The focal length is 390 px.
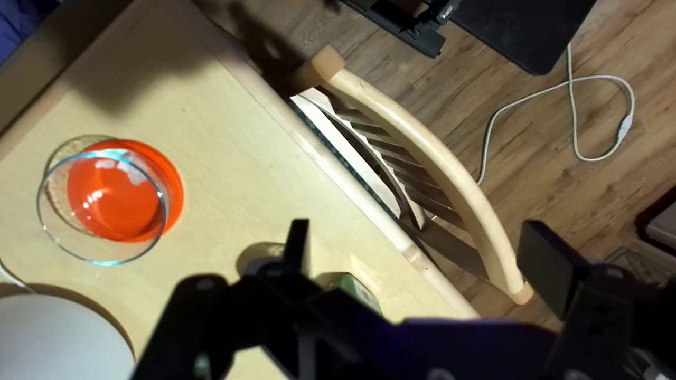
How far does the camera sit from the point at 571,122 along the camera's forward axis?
4.819 ft

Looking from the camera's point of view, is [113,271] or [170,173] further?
[113,271]

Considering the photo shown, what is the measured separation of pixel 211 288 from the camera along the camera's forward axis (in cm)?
10.5

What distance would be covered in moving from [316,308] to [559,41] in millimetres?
669

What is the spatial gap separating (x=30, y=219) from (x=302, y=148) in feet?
1.33

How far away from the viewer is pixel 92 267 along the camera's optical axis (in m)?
0.59

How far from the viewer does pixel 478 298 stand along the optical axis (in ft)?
5.46

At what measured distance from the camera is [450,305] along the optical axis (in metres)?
0.69

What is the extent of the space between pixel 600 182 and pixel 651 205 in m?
0.28

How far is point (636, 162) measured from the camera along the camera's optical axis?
1.56 metres

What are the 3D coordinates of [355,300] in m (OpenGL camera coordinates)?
(0.004, -0.027, -0.095)

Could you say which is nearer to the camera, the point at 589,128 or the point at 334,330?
the point at 334,330

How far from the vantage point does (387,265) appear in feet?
2.12

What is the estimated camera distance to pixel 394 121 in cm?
47.3

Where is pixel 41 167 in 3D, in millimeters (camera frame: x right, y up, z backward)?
(-416, 34, -539)

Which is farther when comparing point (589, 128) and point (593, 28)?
point (589, 128)

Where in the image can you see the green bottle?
[357, 288]

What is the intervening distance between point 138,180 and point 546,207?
59.87 inches
